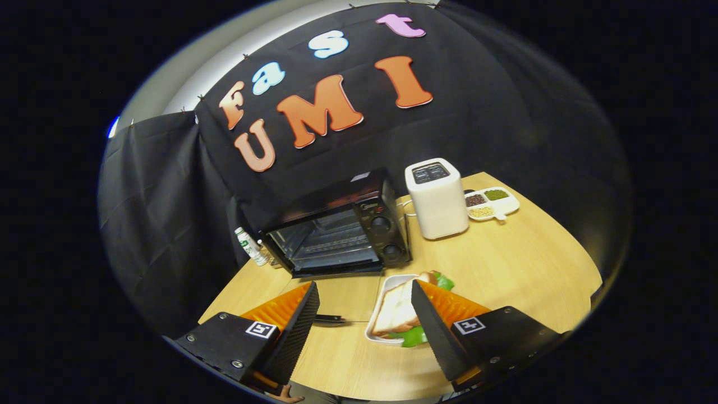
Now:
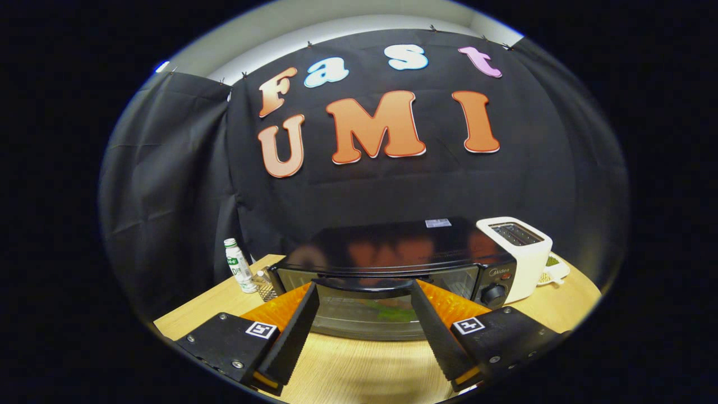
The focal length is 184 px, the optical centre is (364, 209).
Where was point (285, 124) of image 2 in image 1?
[251, 130]
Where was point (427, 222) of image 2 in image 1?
[355, 177]
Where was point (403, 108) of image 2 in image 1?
[335, 90]
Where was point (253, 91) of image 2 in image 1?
[215, 109]
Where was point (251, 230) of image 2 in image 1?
[257, 219]
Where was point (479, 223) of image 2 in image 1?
[407, 169]
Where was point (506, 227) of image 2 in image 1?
[429, 168]
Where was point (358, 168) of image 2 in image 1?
[316, 146]
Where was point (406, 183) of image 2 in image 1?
[356, 149]
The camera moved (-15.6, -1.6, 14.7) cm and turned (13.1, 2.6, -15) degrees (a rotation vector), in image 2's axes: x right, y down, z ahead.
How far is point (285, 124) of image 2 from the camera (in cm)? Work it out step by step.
In image 1: (251, 130)
Lens distortion: too large to triangulate
Estimated depth ≈ 67.0 cm
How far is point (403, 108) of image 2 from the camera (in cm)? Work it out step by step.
In image 1: (335, 90)
Lens distortion: too large to triangulate
Estimated depth ≈ 55.2 cm
